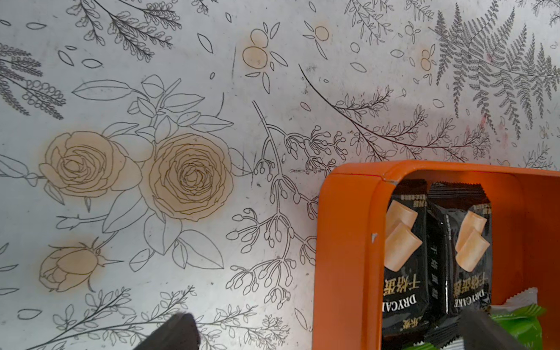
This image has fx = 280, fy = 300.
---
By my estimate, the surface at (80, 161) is 13.3 centimeters from the camera.
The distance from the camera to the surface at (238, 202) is 15.1 centimeters.
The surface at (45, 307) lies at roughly 13.2 centimeters from the camera.
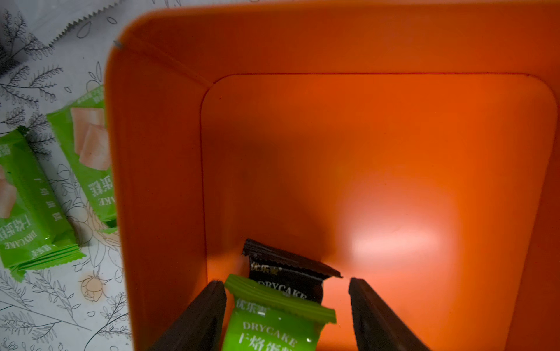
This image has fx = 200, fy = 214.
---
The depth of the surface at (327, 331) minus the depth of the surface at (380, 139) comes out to 2.2 centimeters.
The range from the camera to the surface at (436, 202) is 10.8 centimeters.
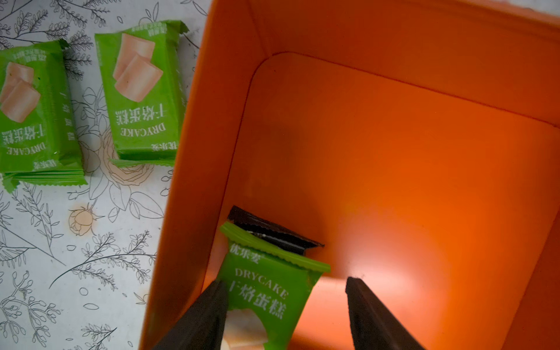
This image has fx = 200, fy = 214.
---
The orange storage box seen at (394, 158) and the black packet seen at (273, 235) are 8.1 centimeters apart.
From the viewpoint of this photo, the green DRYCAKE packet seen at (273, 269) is 8.9 centimeters away.
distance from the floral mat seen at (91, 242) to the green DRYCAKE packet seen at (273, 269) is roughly 13.7 centimeters
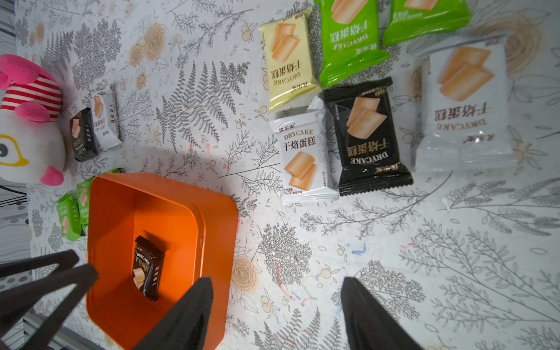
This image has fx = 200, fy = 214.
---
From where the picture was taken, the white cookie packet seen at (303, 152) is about 18.3 centimeters away.
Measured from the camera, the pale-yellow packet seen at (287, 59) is 18.5 centimeters away.
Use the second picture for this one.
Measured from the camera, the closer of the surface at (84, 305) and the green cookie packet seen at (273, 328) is the green cookie packet seen at (273, 328).
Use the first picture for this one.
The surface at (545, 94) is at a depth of 21.8 centimeters.
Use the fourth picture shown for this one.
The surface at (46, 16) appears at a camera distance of 38.7 centimeters.
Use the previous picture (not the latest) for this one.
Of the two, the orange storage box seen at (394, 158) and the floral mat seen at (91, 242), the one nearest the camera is the orange storage box.
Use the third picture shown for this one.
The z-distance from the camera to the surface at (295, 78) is 11.4 centimeters.
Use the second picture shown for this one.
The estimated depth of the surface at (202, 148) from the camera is 11.5 centimeters.
